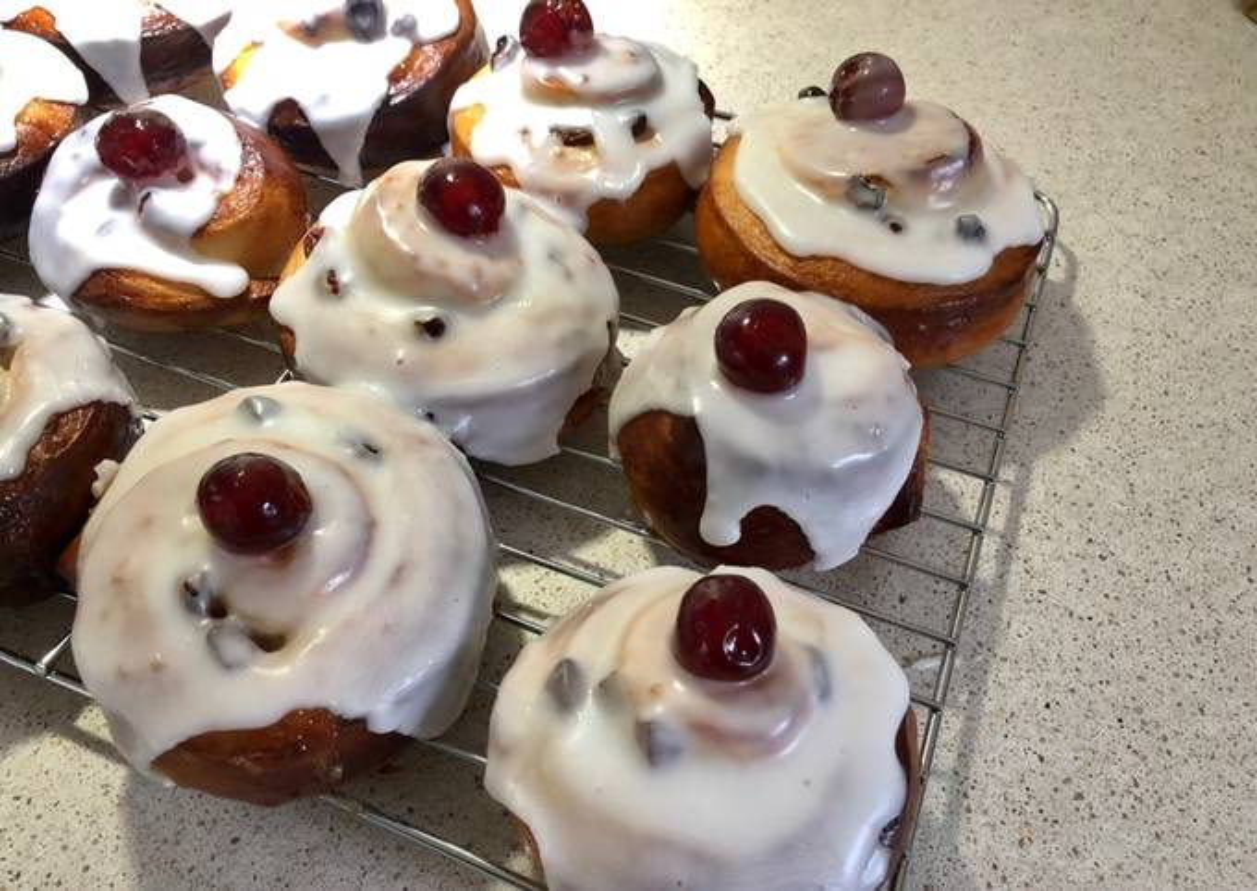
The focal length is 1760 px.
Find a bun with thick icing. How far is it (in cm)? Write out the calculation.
Pixel: (877, 213)
Edges: (721, 154), (1032, 272)
Size in pixels = √((1032 - 721)² + (272 - 154)²) = 333 px
Actual size ≈ 8.3 cm
Depth = focal length × actual size / size in pixels = 1760 × 8.3 / 333 = 43.9 cm
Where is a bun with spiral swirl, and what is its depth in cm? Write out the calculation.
Pixel: (281, 590)
Edges: (111, 727), (455, 453)
Size in pixels = √((455 - 111)² + (727 - 453)²) = 440 px
Actual size ≈ 9.0 cm
Depth = focal length × actual size / size in pixels = 1760 × 9.0 / 440 = 36.0 cm
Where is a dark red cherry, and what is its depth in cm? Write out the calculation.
Pixel: (254, 503)
Edges: (196, 494), (309, 512)
Size in pixels = √((309 - 196)² + (512 - 494)²) = 114 px
Actual size ≈ 2.3 cm
Depth = focal length × actual size / size in pixels = 1760 × 2.3 / 114 = 35.5 cm
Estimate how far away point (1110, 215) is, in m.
0.524
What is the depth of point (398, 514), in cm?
37.4
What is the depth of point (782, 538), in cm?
39.9
